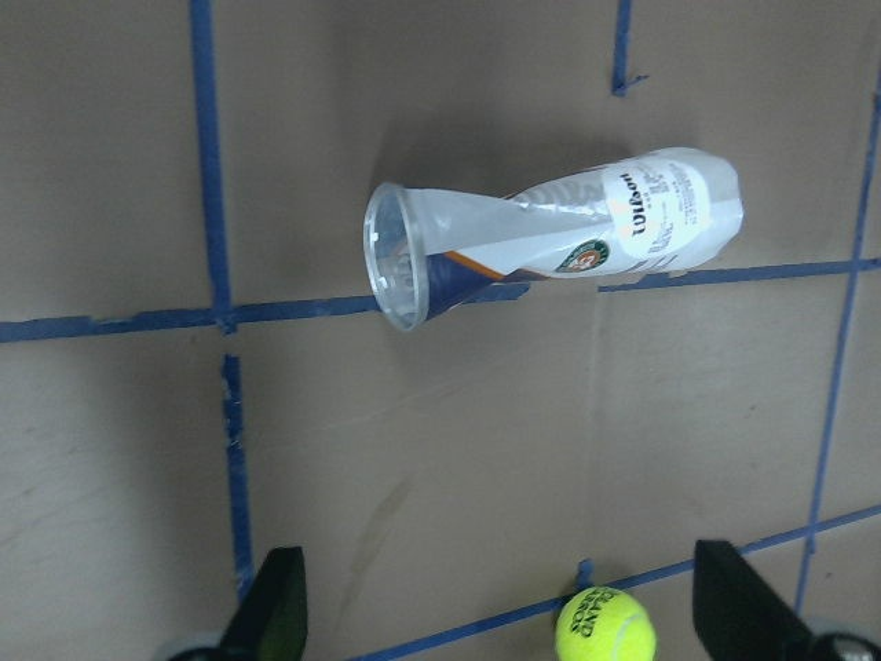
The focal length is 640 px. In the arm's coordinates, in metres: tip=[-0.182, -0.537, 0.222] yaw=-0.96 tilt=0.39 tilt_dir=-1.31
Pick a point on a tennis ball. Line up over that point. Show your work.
Tennis ball: pixel (603, 625)
Spot straight below the gripper: (323, 347)
Error right in the picture ≈ 0.170 m
Error up in the picture ≈ -0.201 m
Picture right, in the arm's axes = (cos(yaw), sin(yaw)) = (cos(-0.96), sin(-0.96)) = (0.574, -0.819)
Picture up, in the arm's axes = (-sin(yaw), cos(yaw)) = (0.819, 0.574)
Move = error right * picture right + error up * picture up = 0.170 * (0.574, -0.819) + (-0.201) * (0.819, 0.574) = (-0.067, -0.255) m
New position = tip + move = (-0.182, -0.537) + (-0.067, -0.255) = (-0.249, -0.792) m
Distance to move = sqrt((-0.067)^2 + (-0.255)^2) = 0.264 m
Lined up already (within 0.02 m)? 0.264 >= 0.02, so no
